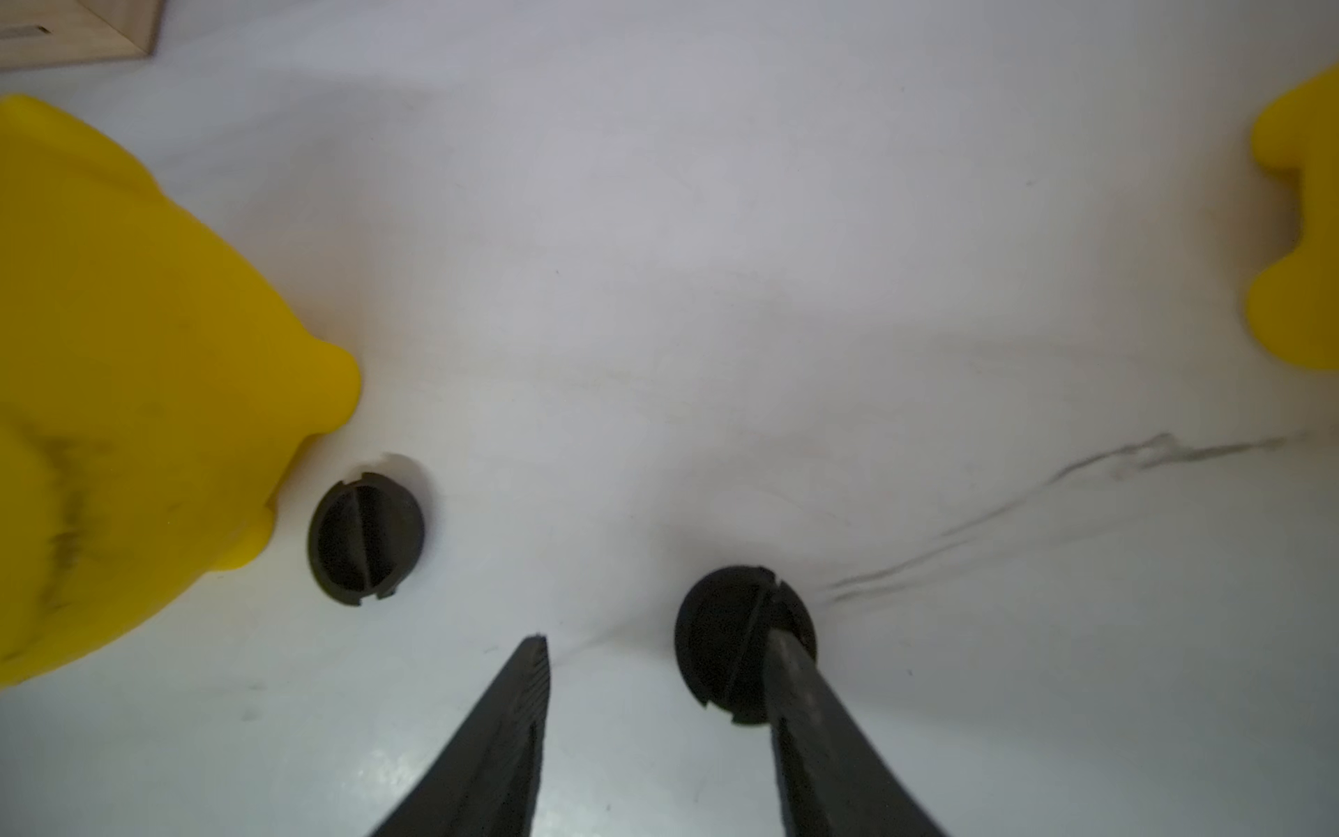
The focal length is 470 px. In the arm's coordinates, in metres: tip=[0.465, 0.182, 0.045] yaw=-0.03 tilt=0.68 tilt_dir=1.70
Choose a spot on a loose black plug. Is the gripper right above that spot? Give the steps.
Loose black plug: pixel (730, 639)
Where the gripper would land: (669, 633)
Gap right in the image ≈ 0.016 m
Gap up in the image ≈ -0.002 m
Image right, in the arm's axes = (cos(yaw), sin(yaw)) = (cos(-0.03), sin(-0.03)) = (1.000, -0.030)
Image up, in the arm's axes = (-sin(yaw), cos(yaw)) = (0.030, 1.000)
Move = gap right × image right + gap up × image up = 0.016 × (1.000, -0.030) + (-0.002) × (0.030, 1.000) = (0.016, -0.002) m
Target = tip + move = (0.465, 0.182) + (0.016, -0.002) = (0.481, 0.180) m
Length of the move = √(0.016² + (-0.002)²) = 0.016 m
Lined up (within 0.02 m)? 0.016 < 0.02, so yes
